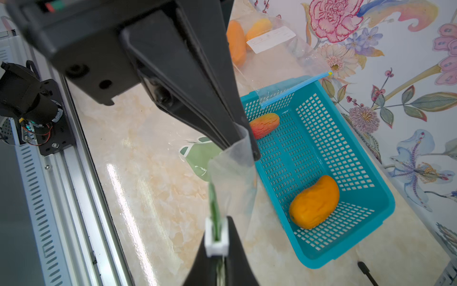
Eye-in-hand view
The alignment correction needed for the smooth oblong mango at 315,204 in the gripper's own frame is 0.209 m right and 0.204 m down.
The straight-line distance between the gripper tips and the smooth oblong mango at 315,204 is 0.356 m.
